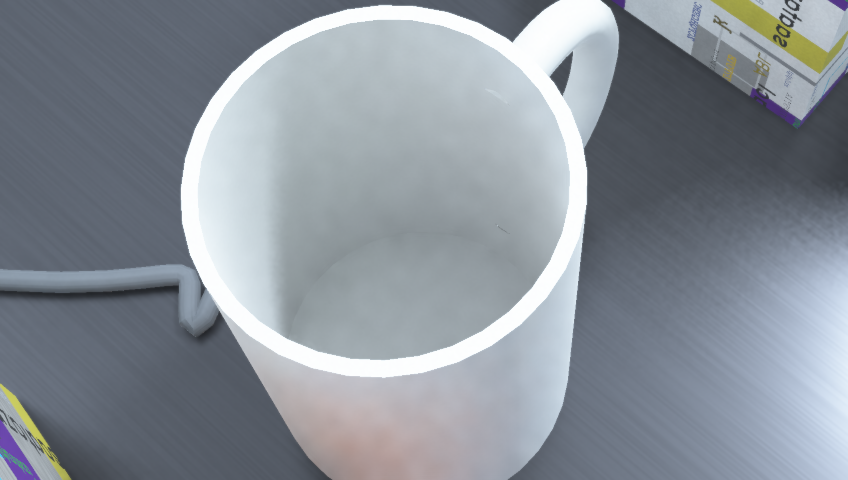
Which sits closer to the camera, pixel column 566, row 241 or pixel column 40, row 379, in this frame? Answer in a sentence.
Between pixel column 566, row 241 and pixel column 40, row 379, the lens is nearest to pixel column 566, row 241.
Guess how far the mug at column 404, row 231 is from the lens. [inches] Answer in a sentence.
In this image, the depth of the mug at column 404, row 231 is roughly 14.3 in.
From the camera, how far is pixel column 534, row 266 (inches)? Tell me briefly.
Pixel column 534, row 266 is at a depth of 13.5 in.
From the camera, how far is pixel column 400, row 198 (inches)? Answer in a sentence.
The distance from the camera to pixel column 400, row 198 is 13.6 in.
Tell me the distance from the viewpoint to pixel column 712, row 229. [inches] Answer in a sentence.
The distance from the camera to pixel column 712, row 229 is 14.3 in.
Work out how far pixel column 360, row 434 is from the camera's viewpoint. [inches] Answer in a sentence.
Pixel column 360, row 434 lies at roughly 11.1 in from the camera.
